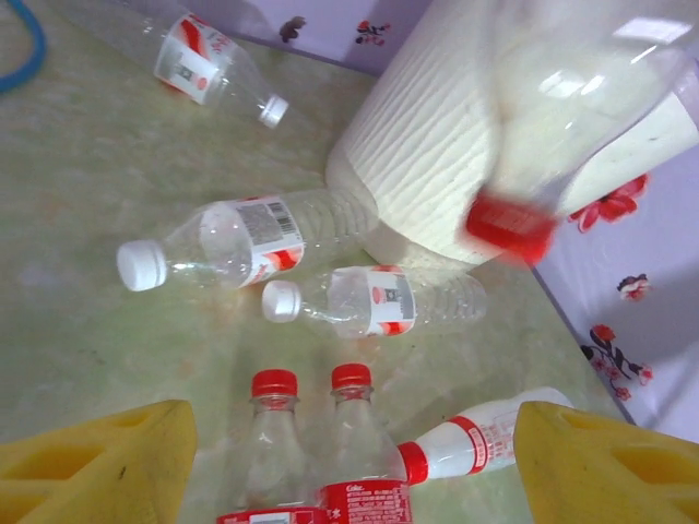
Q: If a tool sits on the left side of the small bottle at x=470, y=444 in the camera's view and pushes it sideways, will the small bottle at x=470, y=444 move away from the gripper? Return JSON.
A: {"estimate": "yes"}
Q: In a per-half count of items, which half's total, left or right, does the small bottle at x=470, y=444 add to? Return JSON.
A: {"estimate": "right"}
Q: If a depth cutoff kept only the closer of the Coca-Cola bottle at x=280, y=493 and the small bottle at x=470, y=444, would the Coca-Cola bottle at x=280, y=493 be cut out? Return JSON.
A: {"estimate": "no"}
